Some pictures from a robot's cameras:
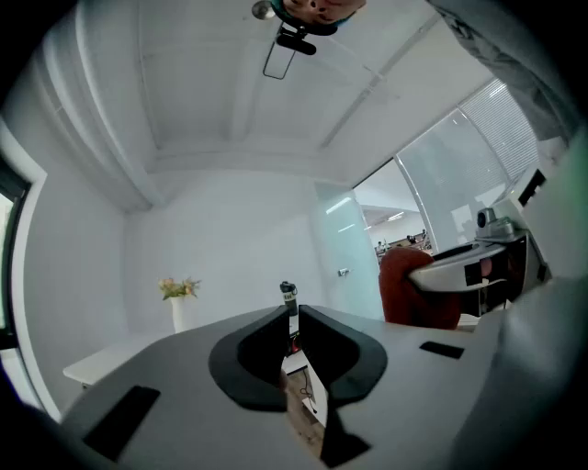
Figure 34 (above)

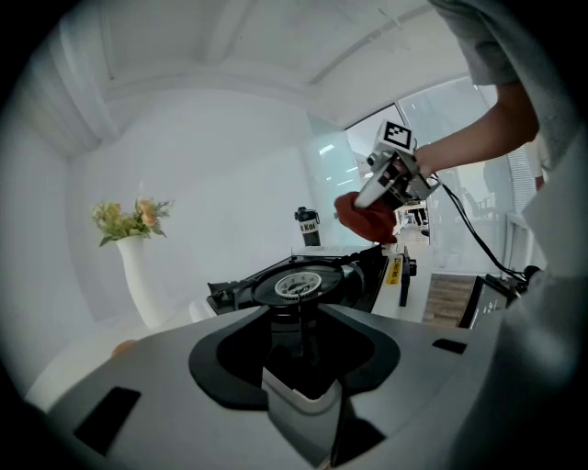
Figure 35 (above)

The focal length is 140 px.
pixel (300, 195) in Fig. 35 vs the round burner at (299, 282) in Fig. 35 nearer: The round burner at (299, 282) in Fig. 35.
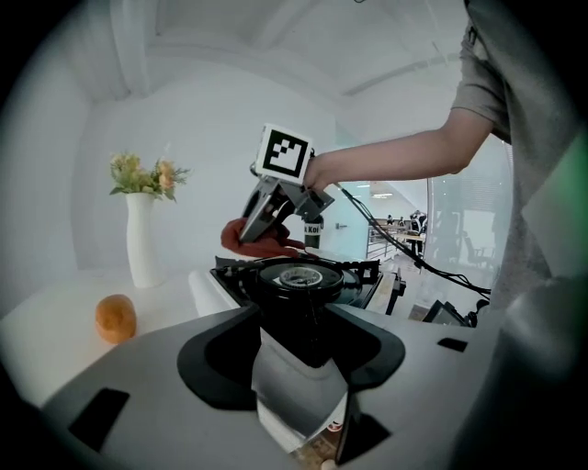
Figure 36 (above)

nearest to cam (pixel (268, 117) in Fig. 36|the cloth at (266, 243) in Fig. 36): The cloth at (266, 243) in Fig. 36.
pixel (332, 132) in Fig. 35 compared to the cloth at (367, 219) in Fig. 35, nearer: The cloth at (367, 219) in Fig. 35.
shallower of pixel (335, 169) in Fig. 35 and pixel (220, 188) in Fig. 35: Pixel (220, 188) in Fig. 35.
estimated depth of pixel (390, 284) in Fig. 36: 0.18 meters.
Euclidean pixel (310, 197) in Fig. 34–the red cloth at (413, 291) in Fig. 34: 1.84 meters.
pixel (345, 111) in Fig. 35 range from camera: 1.62 meters.
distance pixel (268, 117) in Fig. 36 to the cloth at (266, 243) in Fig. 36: 1.30 meters.
